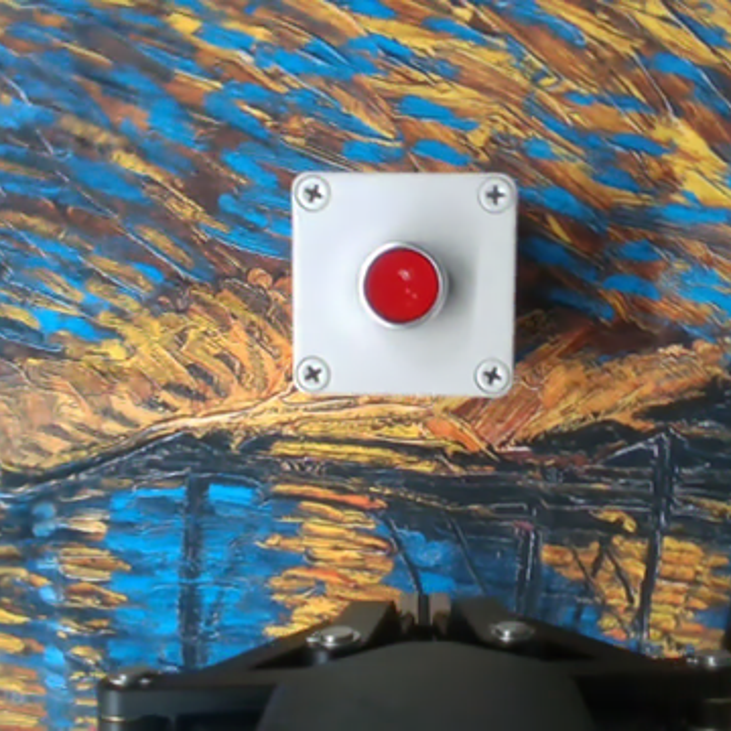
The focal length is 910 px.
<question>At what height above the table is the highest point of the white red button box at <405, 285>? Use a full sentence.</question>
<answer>Measured up from the table, the highest point of the white red button box at <405, 285> is at 3.7 in.</answer>
